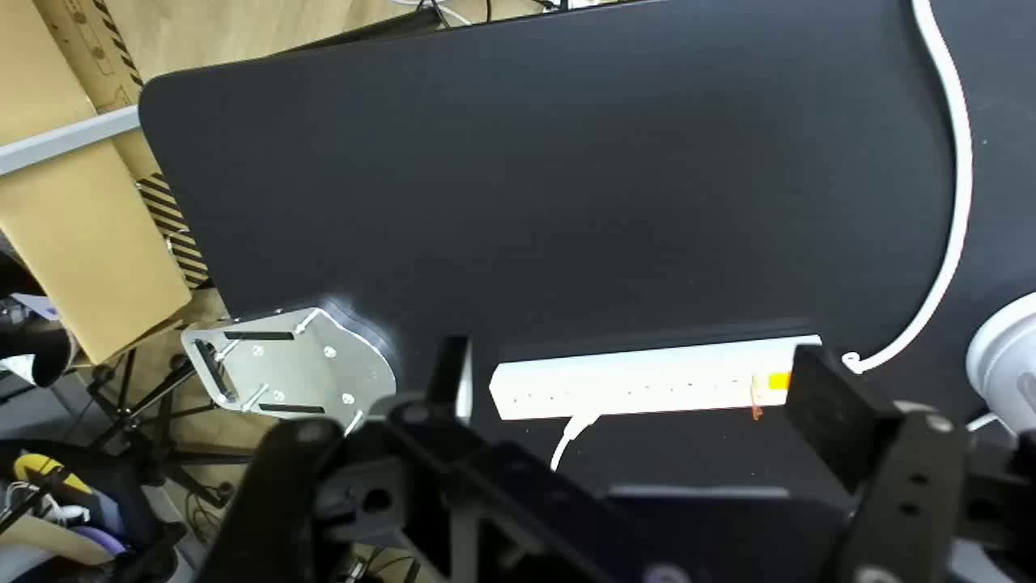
The camera sees the long white power strip at a depth of 0.56 metres.
The real-world length of the metal plate comes to approximately 0.28 metres.
The metal plate lies at roughly 0.72 metres from the camera.
